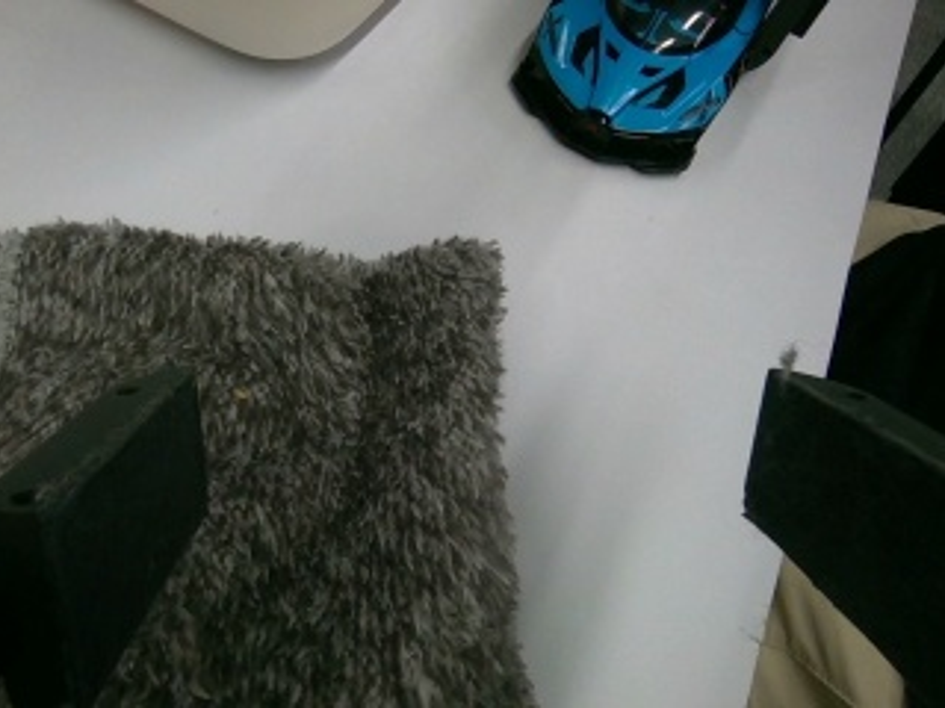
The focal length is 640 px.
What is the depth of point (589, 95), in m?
0.207
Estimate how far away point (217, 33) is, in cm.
21.8
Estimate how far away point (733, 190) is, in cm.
21.9
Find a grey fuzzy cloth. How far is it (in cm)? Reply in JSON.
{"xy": [335, 603], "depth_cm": 11.3}
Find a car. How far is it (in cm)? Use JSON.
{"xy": [633, 66], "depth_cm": 20.7}
